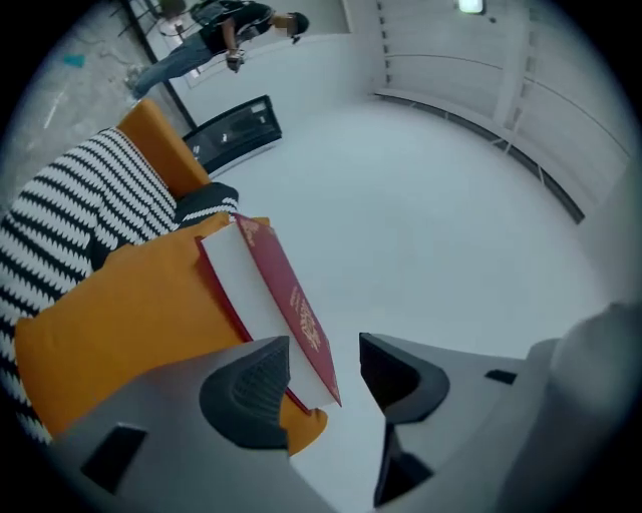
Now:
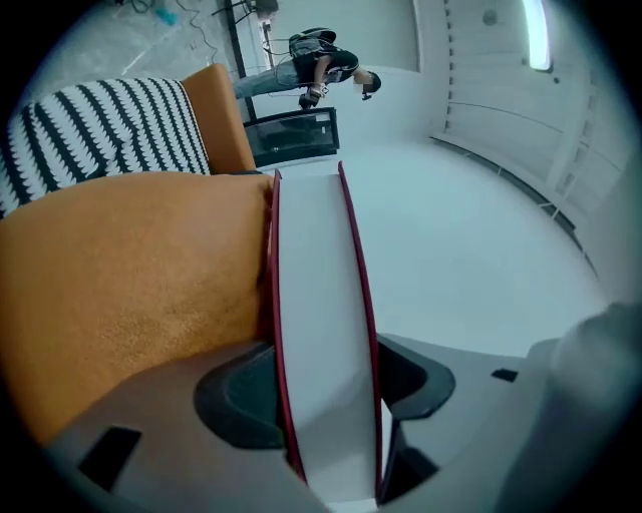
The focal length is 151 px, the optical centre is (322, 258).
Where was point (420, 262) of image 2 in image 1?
[361, 224]
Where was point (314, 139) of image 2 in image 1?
[256, 131]
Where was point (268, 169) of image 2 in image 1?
[220, 173]
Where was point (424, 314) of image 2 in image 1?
[367, 264]
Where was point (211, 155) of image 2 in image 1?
[168, 182]
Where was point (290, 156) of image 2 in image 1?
[238, 153]
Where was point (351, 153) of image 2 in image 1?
[296, 133]
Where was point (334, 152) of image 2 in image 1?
[279, 137]
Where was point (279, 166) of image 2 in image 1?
[230, 167]
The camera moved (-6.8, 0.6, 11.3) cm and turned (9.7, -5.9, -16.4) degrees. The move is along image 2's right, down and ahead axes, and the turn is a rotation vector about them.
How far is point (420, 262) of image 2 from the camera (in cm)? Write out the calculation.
Match in image 1: (361, 224)
Lens distortion: too large to triangulate
Depth by eye ≈ 36.1 cm
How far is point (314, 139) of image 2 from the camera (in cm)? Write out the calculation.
Match in image 1: (256, 131)
Lens distortion: too large to triangulate
Depth by eye ≈ 92.6 cm
